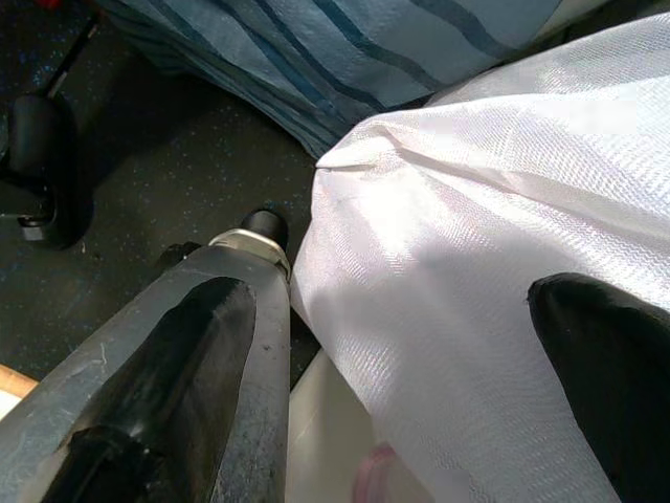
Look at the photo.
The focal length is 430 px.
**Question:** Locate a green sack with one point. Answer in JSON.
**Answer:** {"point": null}

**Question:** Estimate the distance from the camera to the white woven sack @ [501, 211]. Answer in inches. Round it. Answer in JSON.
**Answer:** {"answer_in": 5}

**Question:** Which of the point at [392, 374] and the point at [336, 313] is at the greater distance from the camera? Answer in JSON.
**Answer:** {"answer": "point at [336, 313]"}

